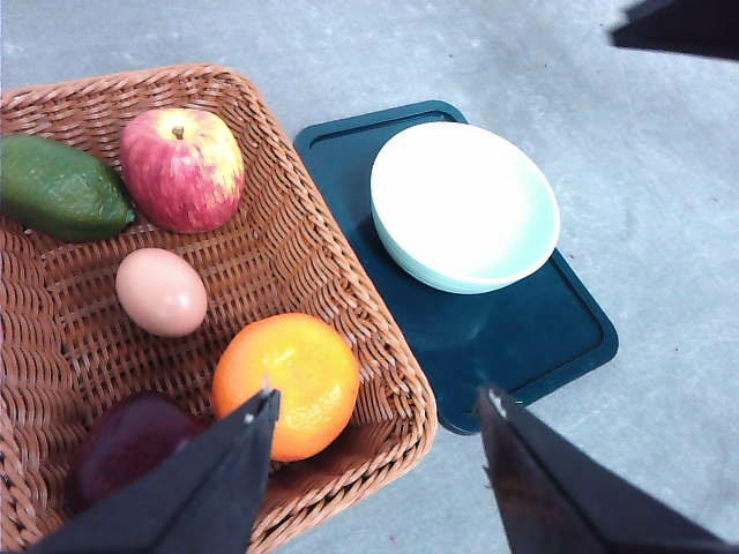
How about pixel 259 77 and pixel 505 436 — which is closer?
pixel 505 436

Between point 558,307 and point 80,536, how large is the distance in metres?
0.384

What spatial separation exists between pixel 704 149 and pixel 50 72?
0.620 metres

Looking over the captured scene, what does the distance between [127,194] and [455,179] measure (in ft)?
0.785

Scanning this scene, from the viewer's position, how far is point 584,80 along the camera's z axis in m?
0.570

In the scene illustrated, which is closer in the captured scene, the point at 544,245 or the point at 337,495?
the point at 337,495

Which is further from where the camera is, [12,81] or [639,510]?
[12,81]

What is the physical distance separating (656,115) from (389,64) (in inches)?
11.70

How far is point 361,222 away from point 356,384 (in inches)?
6.41

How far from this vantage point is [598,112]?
0.549 meters

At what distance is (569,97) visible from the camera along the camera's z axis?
0.549m

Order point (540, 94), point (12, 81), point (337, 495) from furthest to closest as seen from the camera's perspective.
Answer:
point (540, 94) → point (12, 81) → point (337, 495)

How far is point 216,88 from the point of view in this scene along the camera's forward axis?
365 millimetres

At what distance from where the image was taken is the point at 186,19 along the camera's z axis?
1.542 feet

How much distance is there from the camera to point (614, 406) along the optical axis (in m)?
0.383

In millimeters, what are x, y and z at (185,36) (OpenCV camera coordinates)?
(-173, -209, 459)

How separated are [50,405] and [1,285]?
7.0 cm

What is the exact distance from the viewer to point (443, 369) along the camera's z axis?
0.361 m

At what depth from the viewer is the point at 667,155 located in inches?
21.36

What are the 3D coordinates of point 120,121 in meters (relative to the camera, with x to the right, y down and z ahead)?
(-0.176, -0.103, 0.351)

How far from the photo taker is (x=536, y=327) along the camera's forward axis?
0.397 metres

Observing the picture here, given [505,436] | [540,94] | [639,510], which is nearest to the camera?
[639,510]

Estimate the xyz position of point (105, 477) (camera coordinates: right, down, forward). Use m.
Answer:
(-0.119, 0.086, 0.225)
